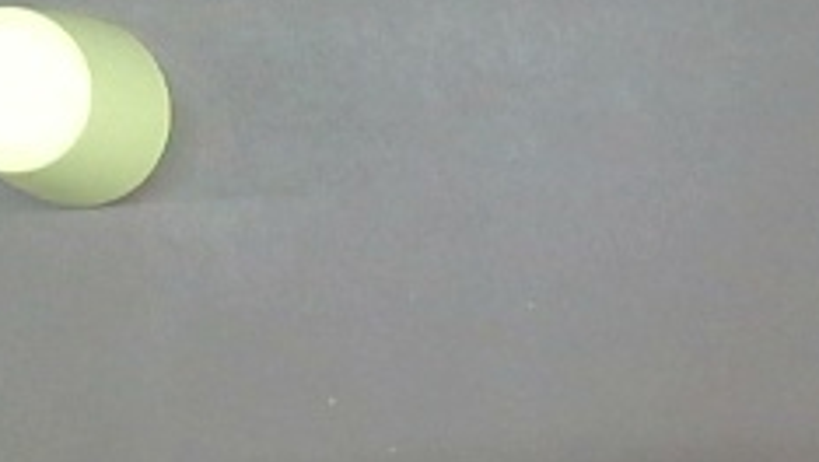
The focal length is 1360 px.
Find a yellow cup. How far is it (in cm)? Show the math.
Position in the image: (47, 99)
Edge pixels: (25, 187), (74, 16)
Apparent size = √((74 - 25)² + (187 - 16)²) = 178 px
Real size ≈ 6.3 cm
Distance from the camera = focal length · real size / apparent size = 1360 · 6.3 / 178 = 48.1 cm
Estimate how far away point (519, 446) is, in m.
0.567
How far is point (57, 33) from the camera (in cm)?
46.3
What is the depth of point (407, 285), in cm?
55.7
